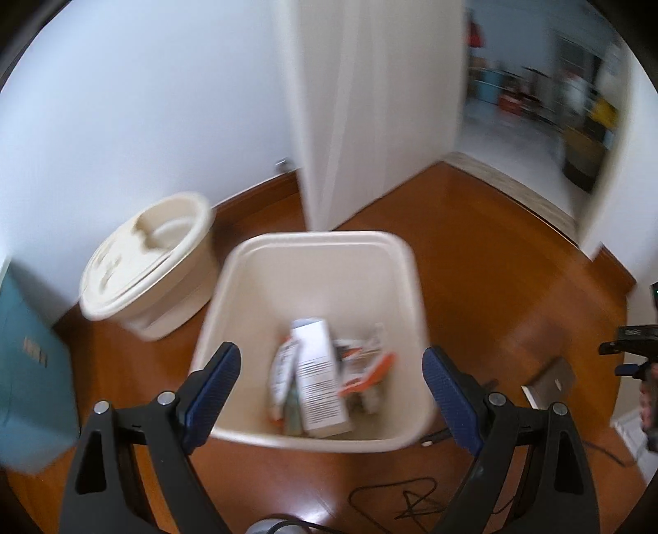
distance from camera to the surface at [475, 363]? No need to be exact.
0.42 meters
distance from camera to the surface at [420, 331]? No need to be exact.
0.21 meters
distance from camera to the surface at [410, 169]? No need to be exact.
0.86 meters
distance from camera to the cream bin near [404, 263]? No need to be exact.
0.27 meters
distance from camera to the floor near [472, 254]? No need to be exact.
0.61 meters
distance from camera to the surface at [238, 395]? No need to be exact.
0.26 meters
